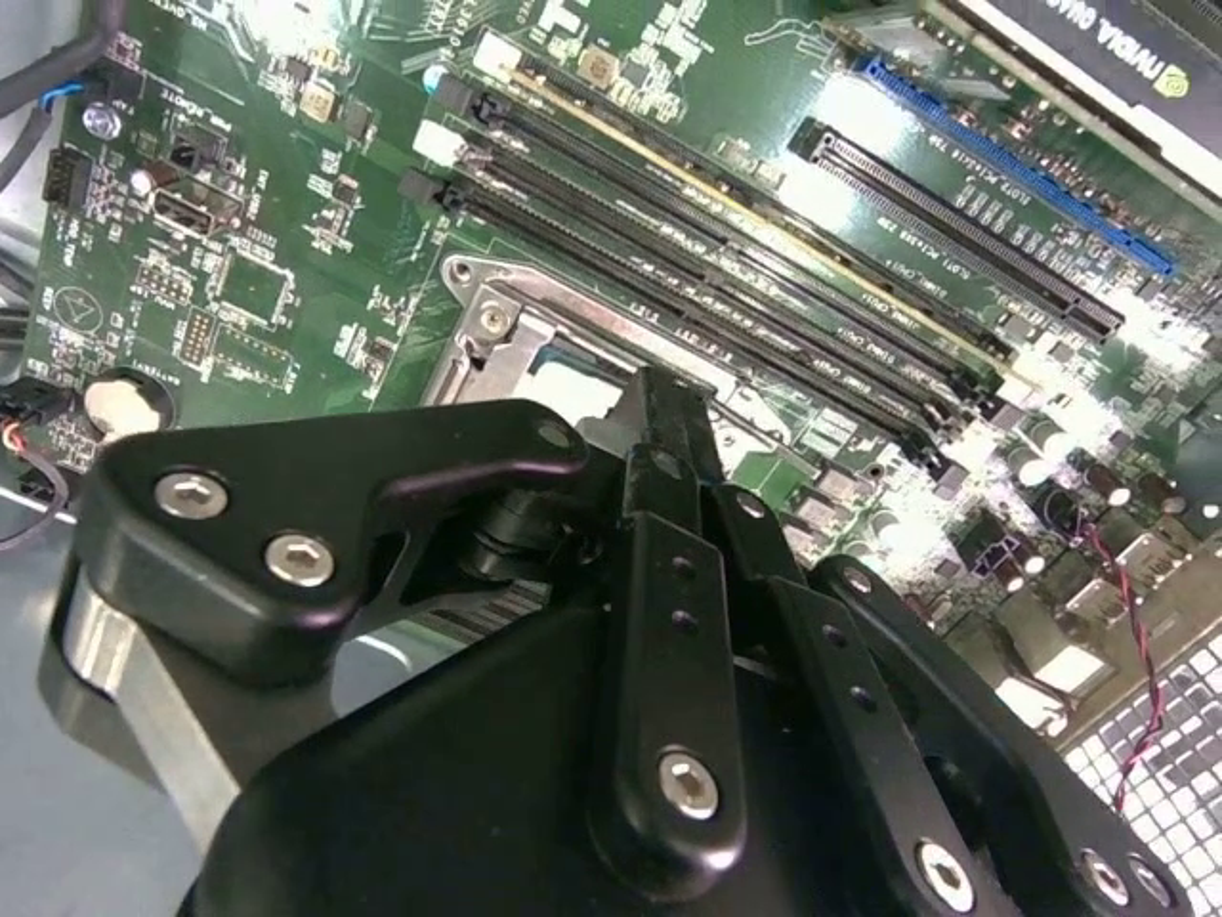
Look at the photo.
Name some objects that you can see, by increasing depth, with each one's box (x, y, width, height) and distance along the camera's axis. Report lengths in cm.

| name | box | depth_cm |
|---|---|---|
| black cable | [0, 0, 126, 117] | 14.8 |
| black PCIe slot | [796, 126, 327, 218] | 17.4 |
| black PCIe slot | [449, 180, 483, 271] | 18.0 |
| red and black wire | [1083, 525, 84, 289] | 18.2 |
| green motherboard | [25, 0, 1197, 627] | 18.9 |
| black PCIe slot | [500, 109, 464, 279] | 19.4 |
| black PCIe slot | [483, 155, 470, 267] | 20.2 |
| black cable | [0, 437, 71, 115] | 21.8 |

